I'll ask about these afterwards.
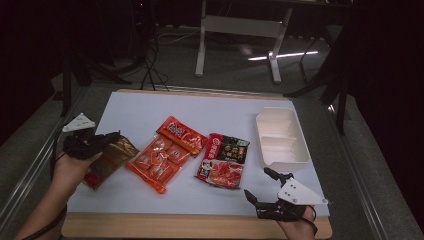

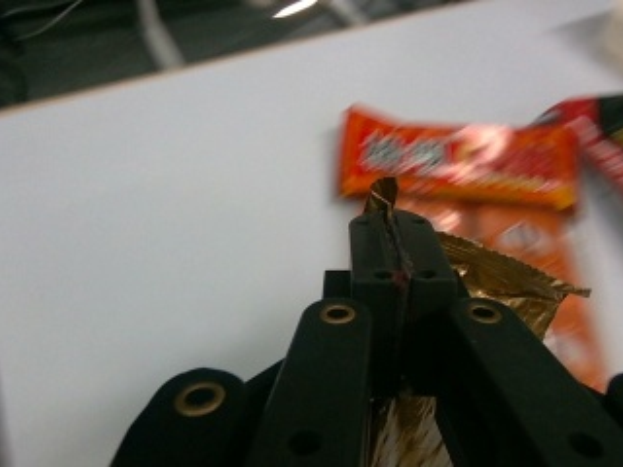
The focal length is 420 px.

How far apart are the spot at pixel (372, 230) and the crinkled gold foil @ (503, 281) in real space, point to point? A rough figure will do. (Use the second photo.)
0.05 meters
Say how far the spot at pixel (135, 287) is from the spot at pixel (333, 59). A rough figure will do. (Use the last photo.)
0.29 meters
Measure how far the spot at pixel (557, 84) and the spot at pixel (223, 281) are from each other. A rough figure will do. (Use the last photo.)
0.39 meters
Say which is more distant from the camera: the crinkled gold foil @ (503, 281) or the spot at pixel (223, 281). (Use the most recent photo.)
the spot at pixel (223, 281)
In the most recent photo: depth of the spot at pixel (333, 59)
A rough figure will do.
0.43 meters
